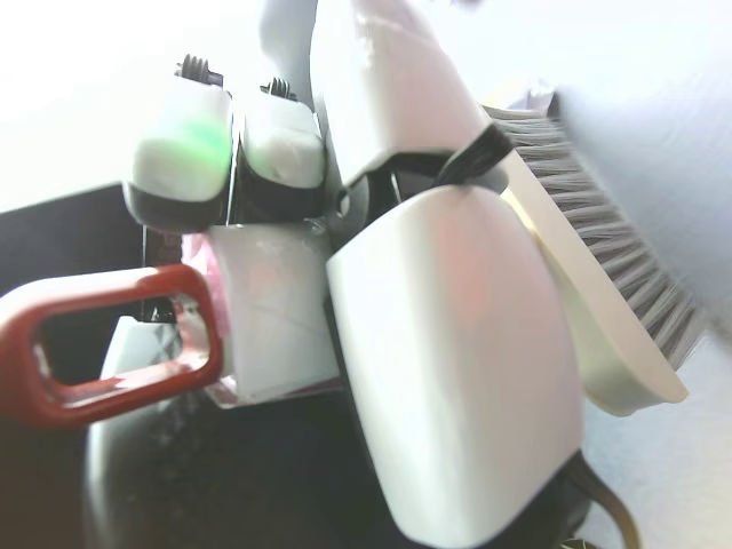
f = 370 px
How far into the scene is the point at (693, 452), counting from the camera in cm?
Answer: Close to 20.4 cm.
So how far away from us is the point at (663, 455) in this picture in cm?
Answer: That's 22.5 cm.
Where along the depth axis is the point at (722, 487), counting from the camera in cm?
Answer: Depth: 19.4 cm.
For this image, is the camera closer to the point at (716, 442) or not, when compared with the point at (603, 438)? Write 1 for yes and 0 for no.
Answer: 1
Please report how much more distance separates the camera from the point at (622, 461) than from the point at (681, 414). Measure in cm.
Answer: The point at (622, 461) sits 5.5 cm further back.
